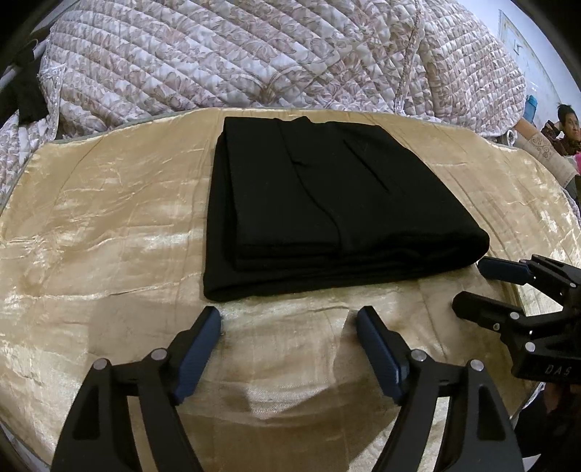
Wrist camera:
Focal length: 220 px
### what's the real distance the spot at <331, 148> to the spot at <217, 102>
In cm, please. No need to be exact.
27 centimeters.

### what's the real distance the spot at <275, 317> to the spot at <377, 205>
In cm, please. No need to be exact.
9 centimeters.

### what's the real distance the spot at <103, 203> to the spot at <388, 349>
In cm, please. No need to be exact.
27 centimeters.

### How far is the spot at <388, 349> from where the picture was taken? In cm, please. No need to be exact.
7 centimeters.

